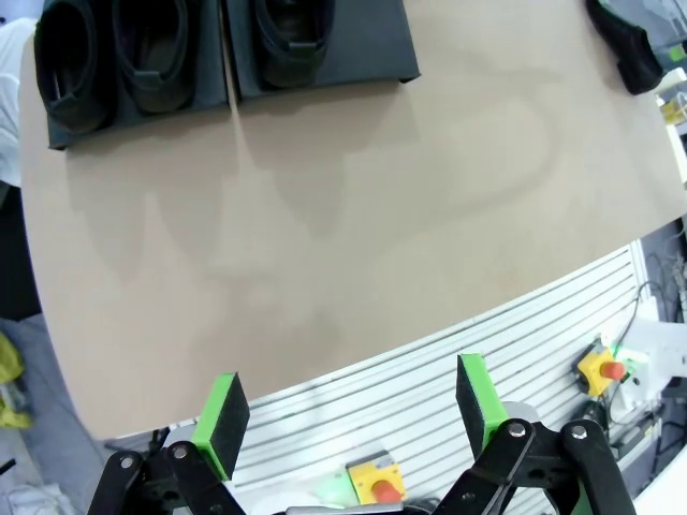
**Question:** What's the z-distance of point (628, 405) from the camera? Tell me briefly.
**Answer:** Roughly 69.7 centimeters.

**Question:** Say whether point (320, 473) sits closer to the lens than point (249, 236) does. (yes/no)
**Answer:** No

**Question:** distance from point (320, 473) to the stand at pixel (370, 48)? Tell me briefly.
**Answer:** Estimated: 62.0 centimeters.

**Question:** Is the stand at pixel (370, 48) more remote from the camera than point (376, 133)? (yes/no)
**Answer:** No

**Question:** How much distance lies between point (249, 236) and point (435, 131), point to point? Tell me briefly.
**Answer:** 28.0 centimeters

**Question:** Which is at less depth: point (482, 238) or point (25, 243)? Tell me briefly.
**Answer:** Point (482, 238) is closest.

